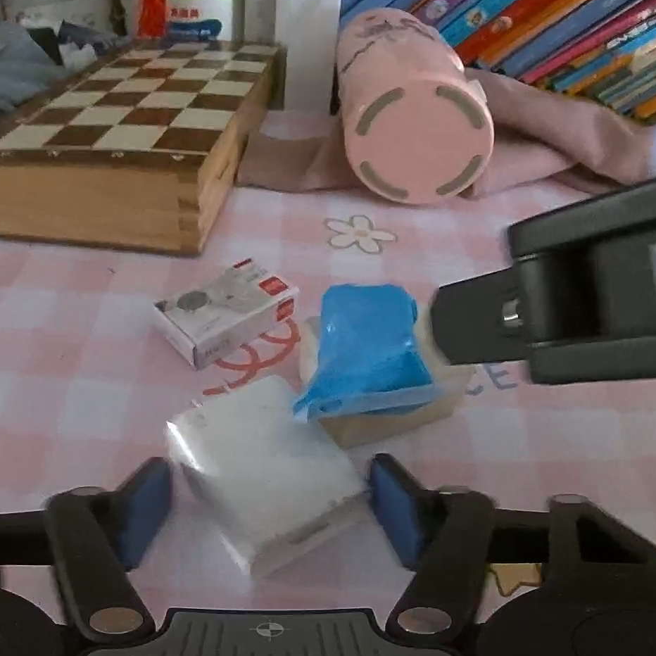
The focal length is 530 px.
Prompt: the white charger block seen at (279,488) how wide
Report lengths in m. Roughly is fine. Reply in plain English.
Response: The span of the white charger block seen at (279,488) from edge to edge is 0.04 m.

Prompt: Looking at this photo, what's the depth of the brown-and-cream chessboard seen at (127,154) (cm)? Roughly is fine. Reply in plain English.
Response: The distance between the lens and the brown-and-cream chessboard seen at (127,154) is 24 cm.

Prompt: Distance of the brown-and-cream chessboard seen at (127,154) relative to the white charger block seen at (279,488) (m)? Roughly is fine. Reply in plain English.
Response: In the real scene, the white charger block seen at (279,488) and the brown-and-cream chessboard seen at (127,154) are separated by 0.17 m, point to point.

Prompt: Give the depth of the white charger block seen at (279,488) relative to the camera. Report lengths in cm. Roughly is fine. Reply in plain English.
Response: Looking through the camera, the white charger block seen at (279,488) is about 15 cm away.

